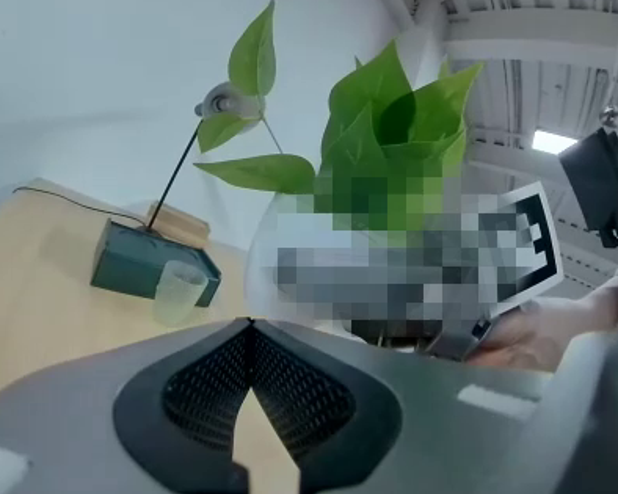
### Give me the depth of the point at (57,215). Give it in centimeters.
It's 34.9 cm away.

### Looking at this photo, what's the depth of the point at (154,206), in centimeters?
Roughly 65.0 cm.

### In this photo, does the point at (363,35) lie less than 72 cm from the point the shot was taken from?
No

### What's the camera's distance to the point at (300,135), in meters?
The depth is 1.065 m.

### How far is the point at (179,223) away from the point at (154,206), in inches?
It comes to 4.1 in.

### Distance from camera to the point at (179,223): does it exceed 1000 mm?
No

